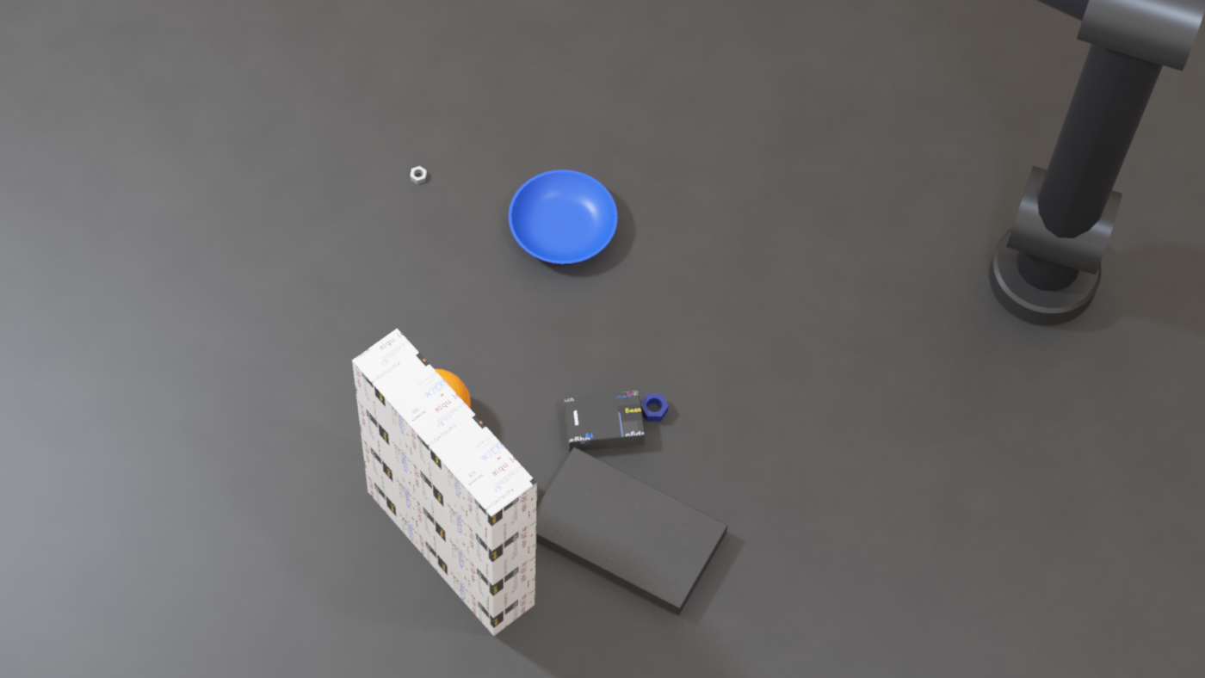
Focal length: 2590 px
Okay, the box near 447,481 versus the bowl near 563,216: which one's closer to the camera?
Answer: the box
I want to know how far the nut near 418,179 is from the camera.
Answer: about 2.83 metres
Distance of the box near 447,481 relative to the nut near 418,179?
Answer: about 0.54 metres
